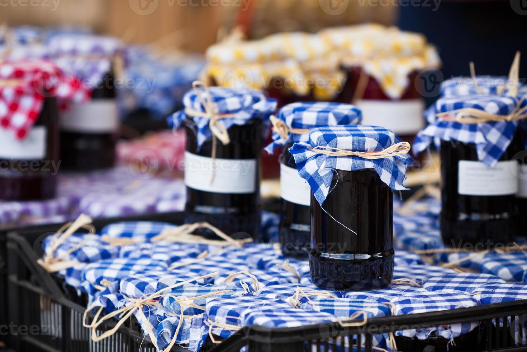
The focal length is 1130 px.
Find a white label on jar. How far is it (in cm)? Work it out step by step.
Position in the image: (221, 174)
Edges: (185, 170), (255, 178)
Size in the image = √((255 − 185)² + (178 − 170)²) = 70 px
True size ≈ 7.2 cm
Distance from the camera = focal length × true size ÷ size in the image = 1130 × 7.2 ÷ 70 = 116.2 cm
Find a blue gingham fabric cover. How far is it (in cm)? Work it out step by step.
Position in the image: (351, 142)
Edges: (295, 158), (409, 155)
Size in the image = √((409 − 295)² + (158 − 155)²) = 114 px
True size ≈ 9.7 cm
Distance from the camera = focal length × true size ÷ size in the image = 1130 × 9.7 ÷ 114 = 96.1 cm
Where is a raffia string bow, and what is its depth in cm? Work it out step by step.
Position in the image: (184, 236)
Edges: (102, 238), (251, 238)
Size in the image = 251 − 102 = 149 px
True size ≈ 15.2 cm
Distance from the camera = focal length × true size ÷ size in the image = 1130 × 15.2 ÷ 149 = 115.3 cm
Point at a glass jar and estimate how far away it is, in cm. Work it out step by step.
Position in the image: (347, 246)
Edges: (346, 289), (360, 170)
Size in the image = √((360 − 346)² + (289 − 170)²) = 120 px
True size ≈ 10.4 cm
Distance from the camera = focal length × true size ÷ size in the image = 1130 × 10.4 ÷ 120 = 97.9 cm
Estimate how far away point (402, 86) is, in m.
1.433
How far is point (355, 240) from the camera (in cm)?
97.3
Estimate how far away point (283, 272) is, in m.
1.045
